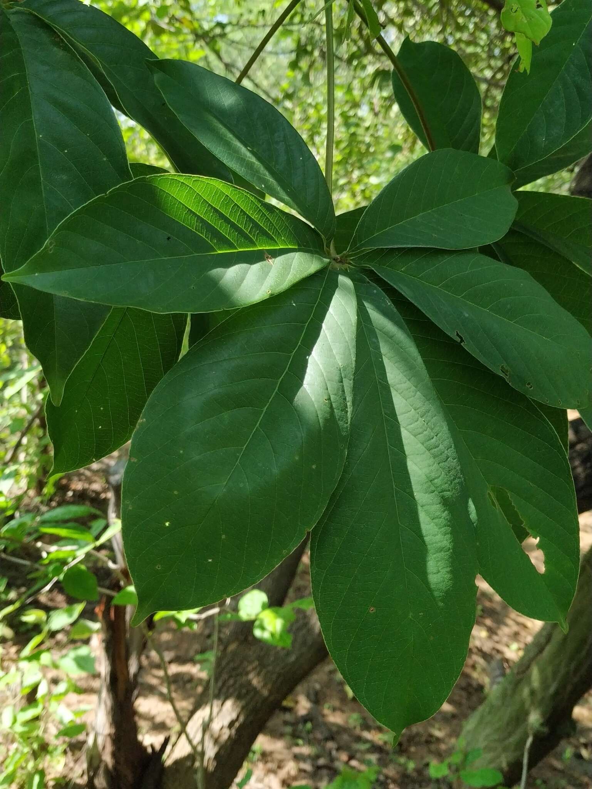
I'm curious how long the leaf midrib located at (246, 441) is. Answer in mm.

About 128 mm.

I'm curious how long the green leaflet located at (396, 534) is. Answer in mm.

About 144 mm.

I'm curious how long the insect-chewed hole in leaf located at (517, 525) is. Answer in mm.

About 39 mm.

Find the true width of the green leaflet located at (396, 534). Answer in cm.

Approximately 5.1 cm.

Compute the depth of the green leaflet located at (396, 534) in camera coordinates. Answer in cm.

Its depth is about 27.1 cm.

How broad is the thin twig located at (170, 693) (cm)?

Just about 0.4 cm.

